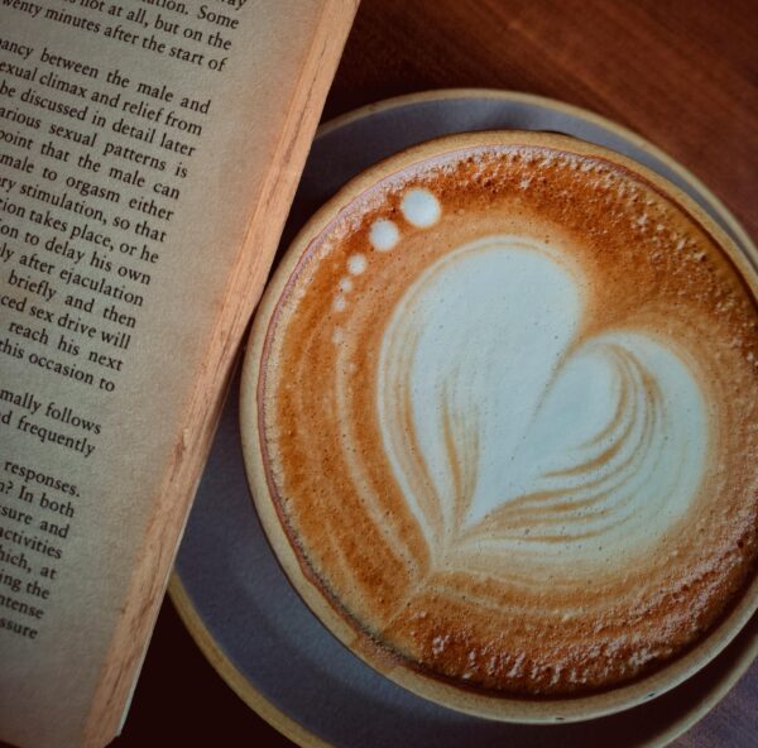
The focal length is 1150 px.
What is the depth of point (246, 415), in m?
0.188
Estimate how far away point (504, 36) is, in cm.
21.9
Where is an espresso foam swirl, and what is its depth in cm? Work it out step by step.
Position in the image: (533, 416)
Opposite edges: (404, 297), (660, 535)
Apparent size = √((660 - 404)² + (535 - 297)²) = 350 px
True size ≈ 5.9 cm
Depth = focal length × true size / apparent size = 1150 × 5.9 / 350 = 19.4 cm
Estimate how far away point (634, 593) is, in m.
0.195
